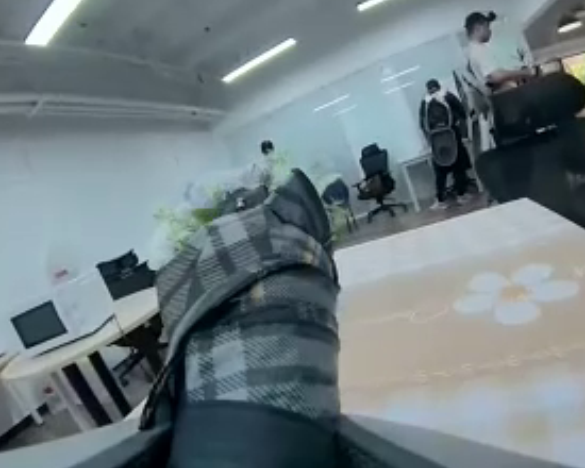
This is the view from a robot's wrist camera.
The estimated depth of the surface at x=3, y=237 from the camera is 2.44m.
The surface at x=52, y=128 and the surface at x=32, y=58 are 0.90m apart.
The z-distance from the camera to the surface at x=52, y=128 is 3.22m.
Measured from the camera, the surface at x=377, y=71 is 5.43m away.
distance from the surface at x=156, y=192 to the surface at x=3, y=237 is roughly 2.35m
